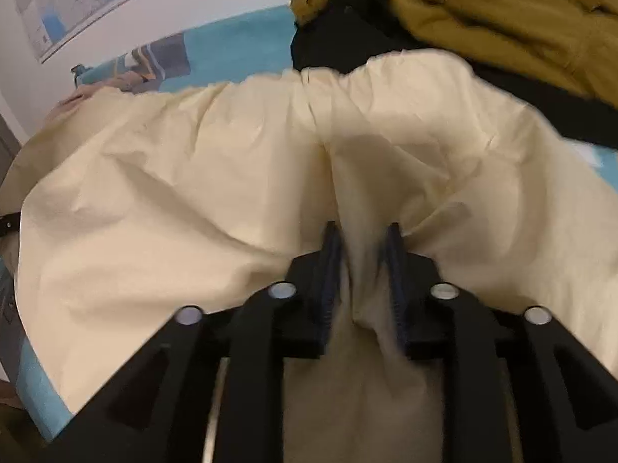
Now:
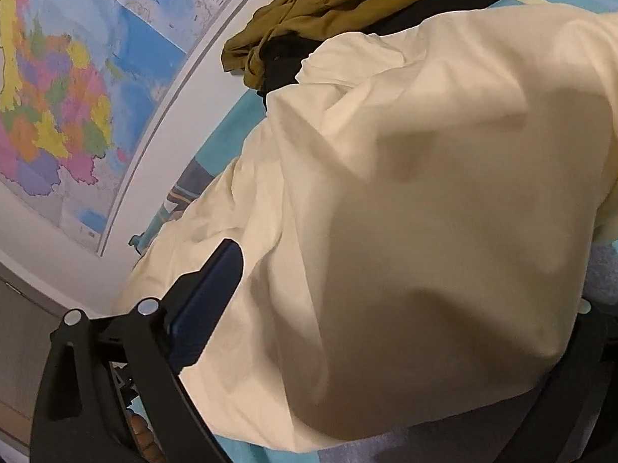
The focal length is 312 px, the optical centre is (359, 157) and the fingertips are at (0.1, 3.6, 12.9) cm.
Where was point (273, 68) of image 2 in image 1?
[337, 15]
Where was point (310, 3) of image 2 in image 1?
out of view
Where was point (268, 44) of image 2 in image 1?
out of view
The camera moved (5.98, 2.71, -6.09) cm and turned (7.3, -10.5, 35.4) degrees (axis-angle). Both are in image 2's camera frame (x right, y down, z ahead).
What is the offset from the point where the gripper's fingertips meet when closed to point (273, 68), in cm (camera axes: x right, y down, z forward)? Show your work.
In image 1: (337, 15)
Lens distortion: small
With the camera's turn undone = (337, 15) rotated by (-7.3, 10.5, -35.4) degrees = (328, 80)
Parallax in x = 328 − 273 = 55 px
Pixels from centre = 328 − 359 = -31 px
Depth = (focal length × move right − pixels from centre × move ahead) ÷ parallax = (312 × 5.98 − (-31) × (-6.09)) ÷ 55 = (1865.76 − 188.79) ÷ 55 = 1676.97 ÷ 55 = 30.5 cm
Right of the camera ≈ -8.9 cm
Down from the camera ≈ -9.3 cm
From the fingertips = (right, down, depth) − fingertips = (-8.9, -9.3, 30.5) − (0.1, 3.6, 12.9) = (-9.0, -12.9, 17.6) cm
If I closed now, would that point be between the fingertips? no
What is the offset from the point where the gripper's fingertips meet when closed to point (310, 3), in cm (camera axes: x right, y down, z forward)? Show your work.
In image 1: out of view, so can't triangulate
Estimated depth ≈ 28.2 cm
Right of the camera ≈ -4.8 cm
Down from the camera ≈ -15.4 cm
From the fingertips = (right, down, depth) − fingertips = (-4.8, -15.4, 28.2) − (0.1, 3.6, 12.9) = (-4.9, -19.0, 15.3) cm
If I closed now, would that point be between the fingertips? no
